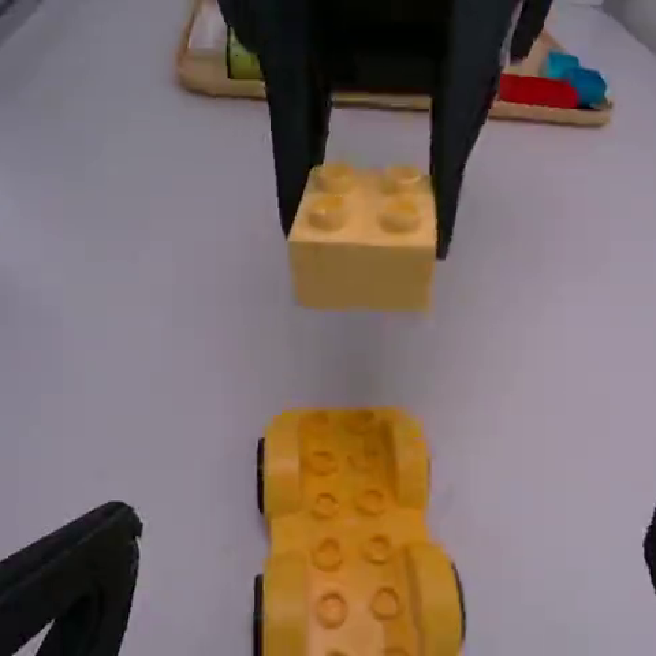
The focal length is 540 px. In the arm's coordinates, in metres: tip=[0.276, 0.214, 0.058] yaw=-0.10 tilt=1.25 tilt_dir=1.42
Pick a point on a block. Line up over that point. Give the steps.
Block: pixel (365, 271)
Going straight down, the gripper lands at: (354, 650)
Gap right in the picture ~ -0.010 m, ignoring height (the point only appears right of the landing spot because of the viewpoint)
Gap up in the picture ~ 0.049 m
Picture right, in the arm's axes = (cos(yaw), sin(yaw)) = (cos(-0.10), sin(-0.10)) = (0.995, -0.100)
Picture up, in the arm's axes = (-sin(yaw), cos(yaw)) = (0.100, 0.995)
Move = gap right * picture right + gap up * picture up = -0.010 * (0.995, -0.100) + 0.049 * (0.100, 0.995) = (-0.005, 0.050) m
New position = tip + move = (0.276, 0.214) + (-0.005, 0.050) = (0.271, 0.264) m
Length of the move = sqrt((-0.005)**2 + 0.050**2) = 0.050 m
Lined up before the move (within 0.02 m)? 0.050 >= 0.02, so no
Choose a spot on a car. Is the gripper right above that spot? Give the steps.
Car: pixel (351, 548)
Going straight down, the gripper lands at: (354, 650)
Gap right in the picture ~ -0.002 m
Gap up in the picture ~ 0.029 m
Picture right, in the arm's axes = (cos(yaw), sin(yaw)) = (cos(-0.10), sin(-0.10)) = (0.995, -0.100)
Picture up, in the arm's axes = (-sin(yaw), cos(yaw)) = (0.100, 0.995)
Move = gap right * picture right + gap up * picture up = -0.002 * (0.995, -0.100) + 0.029 * (0.100, 0.995) = (0.001, 0.029) m
New position = tip + move = (0.276, 0.214) + (0.001, 0.029) = (0.277, 0.243) m
Length of the move = sqrt(0.001**2 + 0.029**2) = 0.029 m
Lined up (within 0.02 m)? 0.029 >= 0.02, so no
